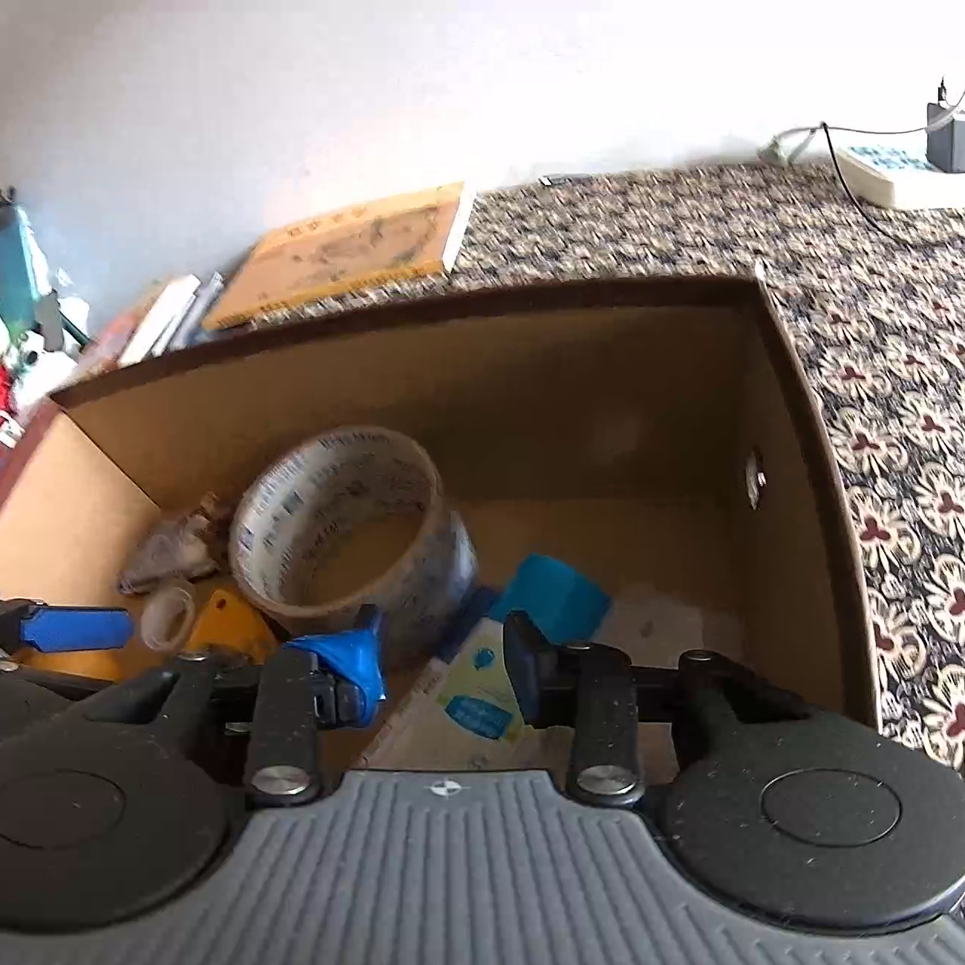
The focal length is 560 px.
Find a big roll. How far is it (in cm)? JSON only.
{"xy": [351, 520], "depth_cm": 25.2}
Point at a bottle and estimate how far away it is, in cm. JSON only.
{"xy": [485, 691], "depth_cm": 17.3}
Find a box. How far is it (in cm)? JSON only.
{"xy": [811, 416], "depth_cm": 10.5}
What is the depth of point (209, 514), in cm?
26.6
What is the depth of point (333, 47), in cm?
40.8
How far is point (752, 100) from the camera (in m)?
0.375
